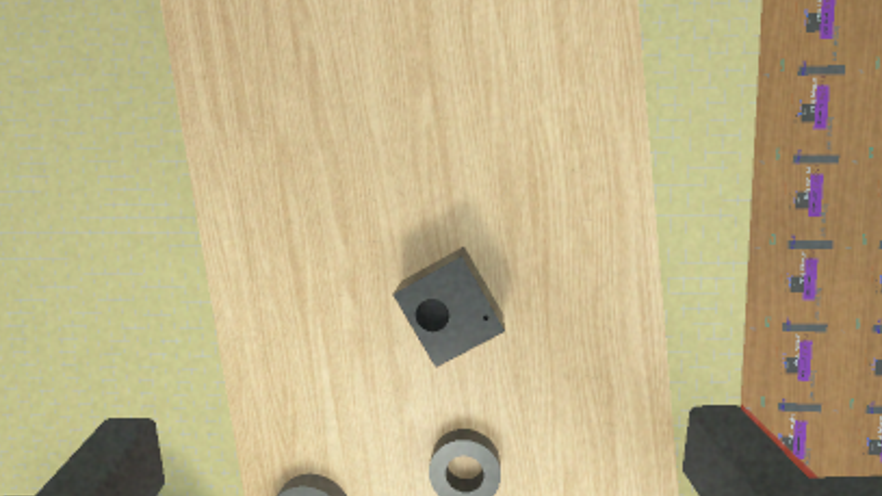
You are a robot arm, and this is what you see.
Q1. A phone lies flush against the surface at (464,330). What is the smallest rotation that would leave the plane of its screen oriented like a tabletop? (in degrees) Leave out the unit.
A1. 0

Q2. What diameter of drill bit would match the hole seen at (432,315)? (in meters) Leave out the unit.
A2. 0.026

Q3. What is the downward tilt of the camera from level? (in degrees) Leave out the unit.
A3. 79

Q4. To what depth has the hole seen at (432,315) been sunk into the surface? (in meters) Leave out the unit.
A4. 0.028

